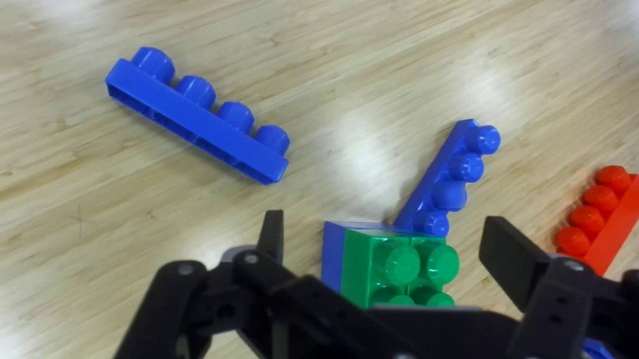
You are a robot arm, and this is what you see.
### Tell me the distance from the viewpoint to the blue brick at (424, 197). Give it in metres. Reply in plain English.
Estimated at 0.332m.

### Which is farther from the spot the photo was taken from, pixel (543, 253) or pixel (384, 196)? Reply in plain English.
Looks like pixel (384, 196).

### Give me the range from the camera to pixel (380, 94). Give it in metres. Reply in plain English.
About 0.333m.

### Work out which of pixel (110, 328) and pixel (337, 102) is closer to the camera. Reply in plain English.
Closer: pixel (110, 328)

